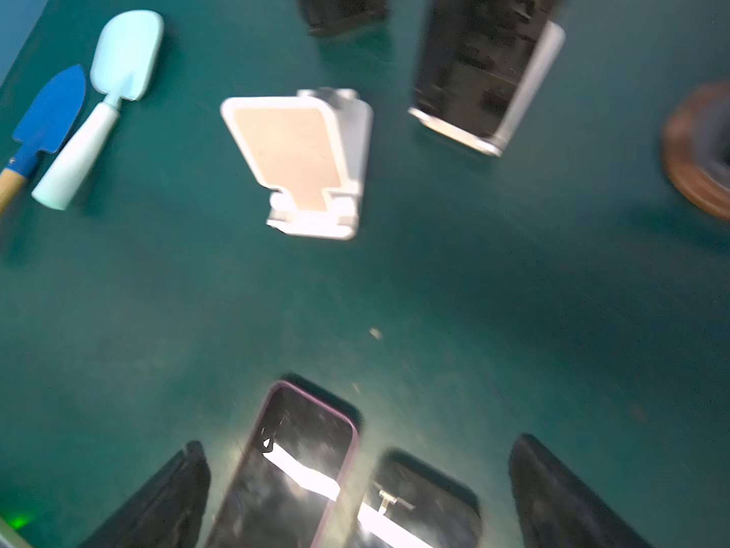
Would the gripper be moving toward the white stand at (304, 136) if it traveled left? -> Yes
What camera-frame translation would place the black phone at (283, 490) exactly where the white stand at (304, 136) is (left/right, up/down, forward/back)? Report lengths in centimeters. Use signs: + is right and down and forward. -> (+2, -22, -3)
